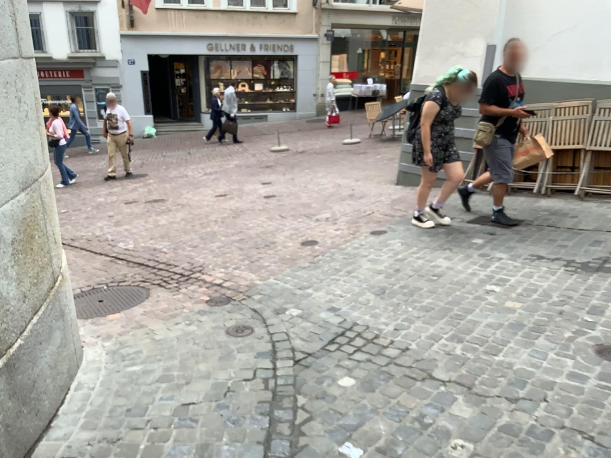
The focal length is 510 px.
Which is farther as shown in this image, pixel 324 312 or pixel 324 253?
pixel 324 253

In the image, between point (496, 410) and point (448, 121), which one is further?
point (448, 121)

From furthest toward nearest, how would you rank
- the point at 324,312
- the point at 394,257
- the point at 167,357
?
the point at 394,257 → the point at 324,312 → the point at 167,357

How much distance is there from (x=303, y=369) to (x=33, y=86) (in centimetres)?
184

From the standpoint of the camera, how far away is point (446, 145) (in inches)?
184

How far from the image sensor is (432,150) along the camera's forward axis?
474 centimetres

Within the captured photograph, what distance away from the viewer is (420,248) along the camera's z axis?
446 centimetres

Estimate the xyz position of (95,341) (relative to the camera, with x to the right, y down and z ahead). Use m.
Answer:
(-1.27, 0.70, 3.19)

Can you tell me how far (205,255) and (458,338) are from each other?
2732 millimetres

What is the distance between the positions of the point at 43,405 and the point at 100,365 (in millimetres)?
721

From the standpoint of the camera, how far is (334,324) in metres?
3.22

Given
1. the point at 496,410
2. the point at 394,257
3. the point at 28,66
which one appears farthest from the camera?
the point at 394,257

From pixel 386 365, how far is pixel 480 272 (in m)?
1.46

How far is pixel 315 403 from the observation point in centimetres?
239

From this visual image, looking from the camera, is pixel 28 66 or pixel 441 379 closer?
pixel 28 66

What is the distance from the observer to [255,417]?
90.1 inches

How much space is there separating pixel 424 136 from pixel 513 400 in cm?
292

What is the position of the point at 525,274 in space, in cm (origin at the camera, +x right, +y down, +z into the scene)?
(160, 32, 366)

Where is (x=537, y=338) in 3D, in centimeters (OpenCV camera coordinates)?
(128, 59, 277)

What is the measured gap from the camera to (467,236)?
4.66 m

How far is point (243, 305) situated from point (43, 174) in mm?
1832

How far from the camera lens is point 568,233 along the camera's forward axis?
14.8ft

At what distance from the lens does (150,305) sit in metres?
3.86
